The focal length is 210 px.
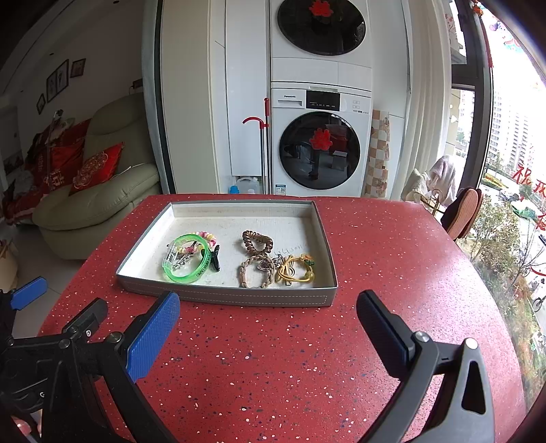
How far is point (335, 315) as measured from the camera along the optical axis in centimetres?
22.7

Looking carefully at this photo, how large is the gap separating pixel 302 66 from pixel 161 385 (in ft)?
4.343

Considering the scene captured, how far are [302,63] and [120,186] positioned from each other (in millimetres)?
1126

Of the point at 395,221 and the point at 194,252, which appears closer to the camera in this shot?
the point at 194,252

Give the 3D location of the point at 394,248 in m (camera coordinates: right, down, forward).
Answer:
(0.225, 0.028, 0.321)

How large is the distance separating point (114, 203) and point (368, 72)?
1.480 meters

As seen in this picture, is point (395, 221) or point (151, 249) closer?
point (151, 249)

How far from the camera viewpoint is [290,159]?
1203 millimetres

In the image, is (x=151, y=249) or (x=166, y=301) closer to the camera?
(x=166, y=301)

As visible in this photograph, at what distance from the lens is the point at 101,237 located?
2.738 feet

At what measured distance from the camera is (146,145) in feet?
3.674

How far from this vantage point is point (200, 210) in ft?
1.332

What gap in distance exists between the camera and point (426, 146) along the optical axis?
803 millimetres

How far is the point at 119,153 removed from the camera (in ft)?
3.603

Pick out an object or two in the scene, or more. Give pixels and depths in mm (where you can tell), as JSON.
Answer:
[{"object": "tray", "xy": [225, 296], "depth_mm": 232}, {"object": "red table", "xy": [392, 239], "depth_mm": 344}, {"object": "yellow cord", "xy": [295, 273]}]

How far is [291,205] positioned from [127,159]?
1.303 m

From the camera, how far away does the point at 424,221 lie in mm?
391

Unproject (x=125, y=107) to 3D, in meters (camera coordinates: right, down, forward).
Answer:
(-1.068, -0.945, 1.090)
